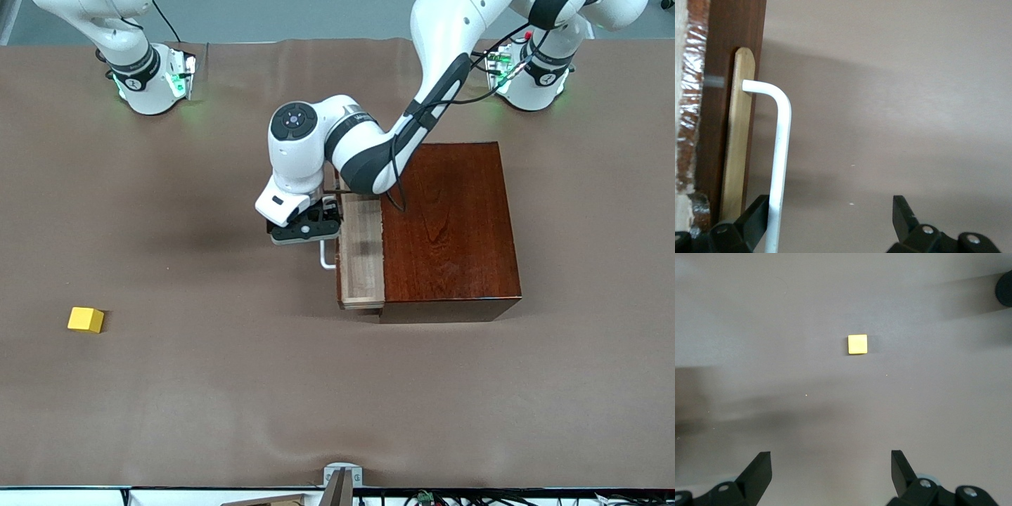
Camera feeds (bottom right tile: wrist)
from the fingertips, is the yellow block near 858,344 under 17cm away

no

